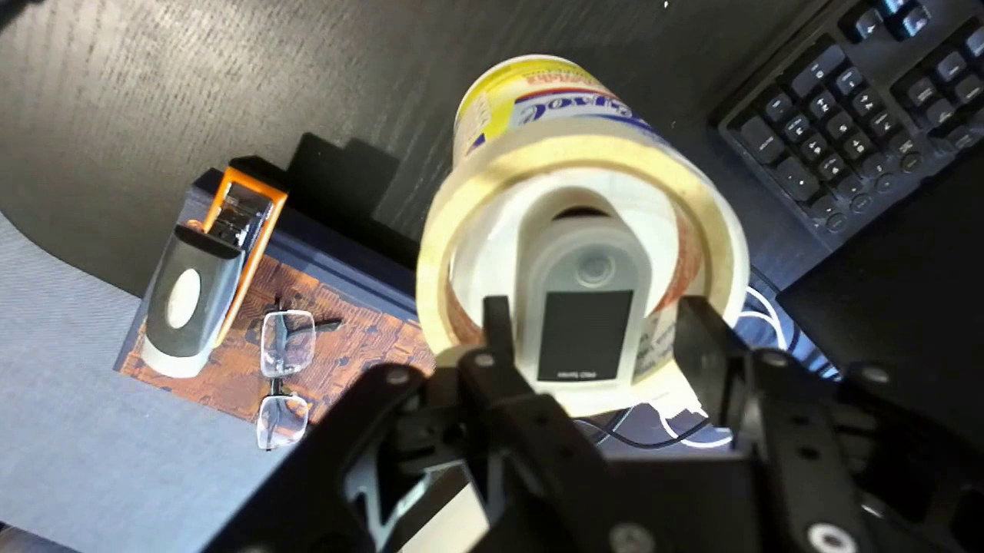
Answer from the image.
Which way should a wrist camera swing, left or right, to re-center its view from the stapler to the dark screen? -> right
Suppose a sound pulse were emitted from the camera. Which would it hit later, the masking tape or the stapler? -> the stapler
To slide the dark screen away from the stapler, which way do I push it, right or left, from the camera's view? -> right
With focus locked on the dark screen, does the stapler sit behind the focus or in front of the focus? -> behind the focus
